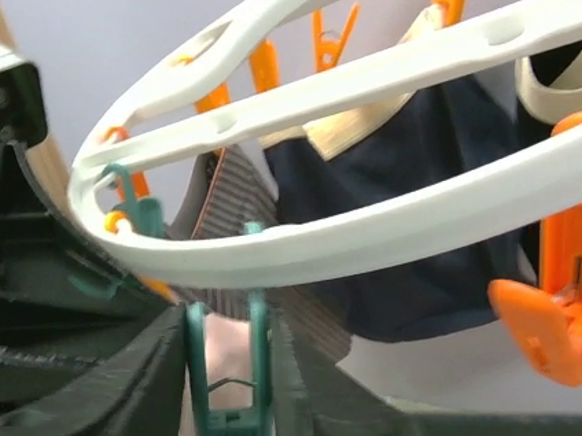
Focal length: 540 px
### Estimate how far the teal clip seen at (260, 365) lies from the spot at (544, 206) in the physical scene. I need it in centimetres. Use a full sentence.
As the crow flies, the spot at (544, 206) to the teal clip seen at (260, 365) is 8.1 centimetres.

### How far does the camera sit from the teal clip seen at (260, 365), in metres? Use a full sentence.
From the lens, the teal clip seen at (260, 365) is about 0.134 metres away.

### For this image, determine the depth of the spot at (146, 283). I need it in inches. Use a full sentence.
Seen from the camera, the spot at (146, 283) lies at a depth of 7.1 inches.

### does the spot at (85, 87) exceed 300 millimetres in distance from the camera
Yep

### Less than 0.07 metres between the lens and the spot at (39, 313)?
Nope

